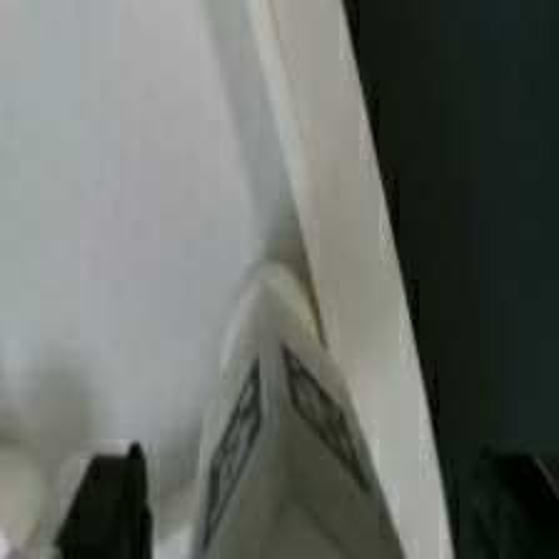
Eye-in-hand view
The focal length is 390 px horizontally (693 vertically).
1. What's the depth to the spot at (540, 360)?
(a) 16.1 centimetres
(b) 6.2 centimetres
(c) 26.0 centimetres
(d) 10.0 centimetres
a
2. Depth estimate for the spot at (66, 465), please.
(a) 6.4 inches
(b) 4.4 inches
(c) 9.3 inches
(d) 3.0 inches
a
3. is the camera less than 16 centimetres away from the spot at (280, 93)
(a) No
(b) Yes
b
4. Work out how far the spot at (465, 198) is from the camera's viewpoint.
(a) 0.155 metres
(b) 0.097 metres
a
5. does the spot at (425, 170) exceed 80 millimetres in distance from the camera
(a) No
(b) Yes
b
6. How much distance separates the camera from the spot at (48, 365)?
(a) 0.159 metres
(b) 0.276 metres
a
